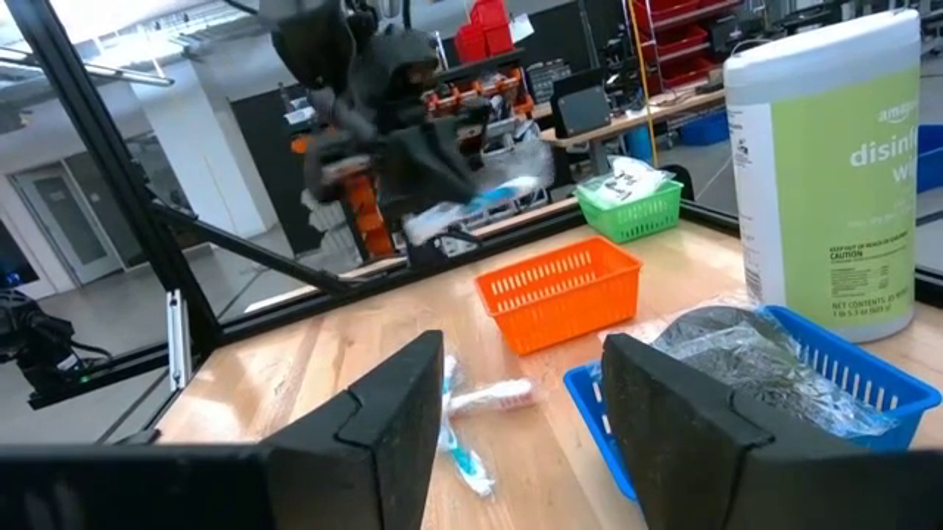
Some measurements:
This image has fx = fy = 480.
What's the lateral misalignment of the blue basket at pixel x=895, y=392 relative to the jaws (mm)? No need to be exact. I'd say 195 millimetres right.
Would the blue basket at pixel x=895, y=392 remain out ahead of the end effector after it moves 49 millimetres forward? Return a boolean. true
